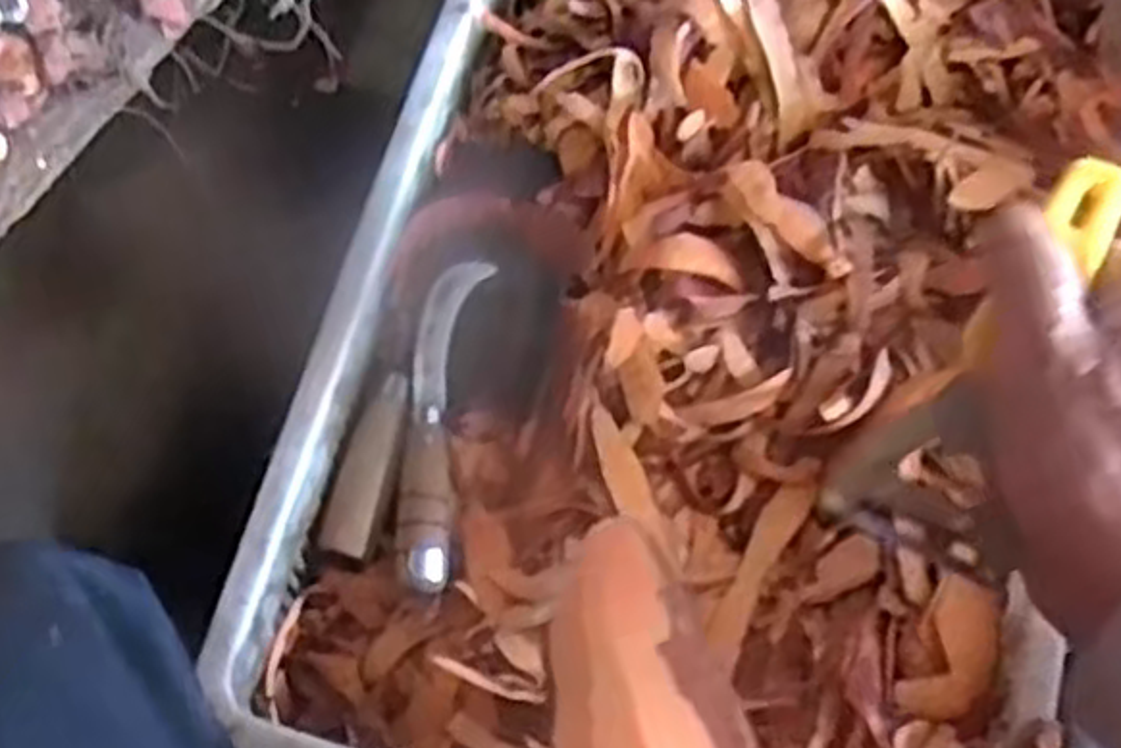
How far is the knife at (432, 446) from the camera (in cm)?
68.1
